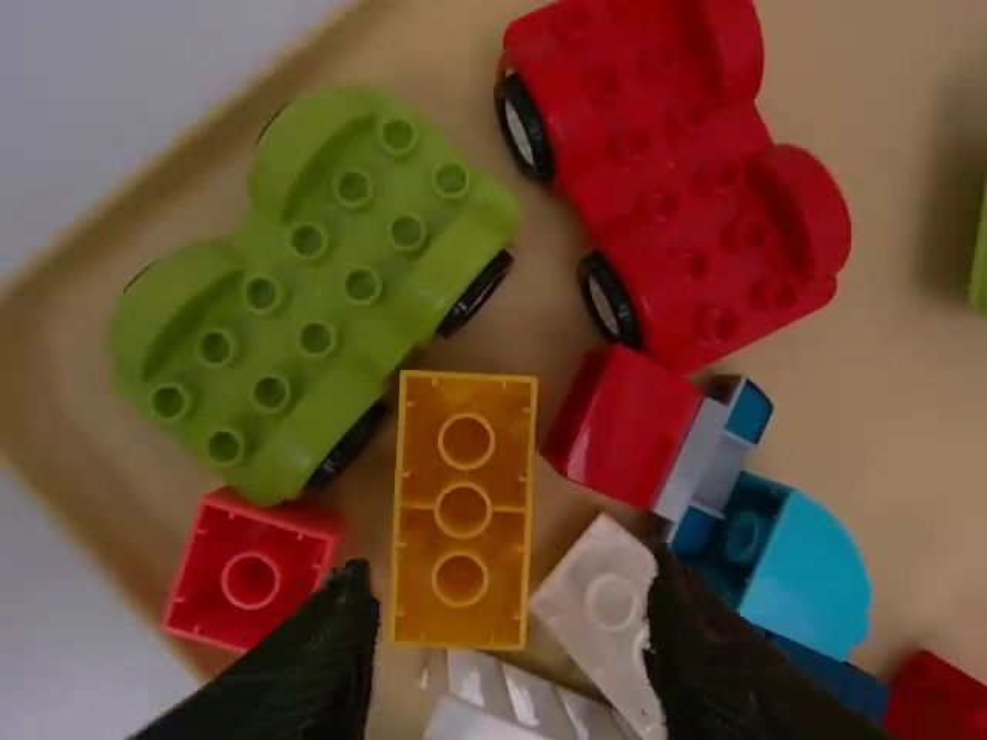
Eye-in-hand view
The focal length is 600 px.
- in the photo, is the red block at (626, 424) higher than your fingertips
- Yes
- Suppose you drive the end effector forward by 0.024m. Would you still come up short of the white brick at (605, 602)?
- Yes
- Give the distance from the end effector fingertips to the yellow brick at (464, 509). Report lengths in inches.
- 1.9in
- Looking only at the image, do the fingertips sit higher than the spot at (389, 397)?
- No
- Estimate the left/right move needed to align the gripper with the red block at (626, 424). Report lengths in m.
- Right 0.028m
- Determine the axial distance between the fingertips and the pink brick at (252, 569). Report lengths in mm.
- 38mm
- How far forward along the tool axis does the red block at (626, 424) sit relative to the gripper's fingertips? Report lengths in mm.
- 52mm
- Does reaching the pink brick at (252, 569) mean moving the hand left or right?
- Left
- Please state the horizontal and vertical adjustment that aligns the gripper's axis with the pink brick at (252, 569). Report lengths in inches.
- Left 2.4in and down 1.3in
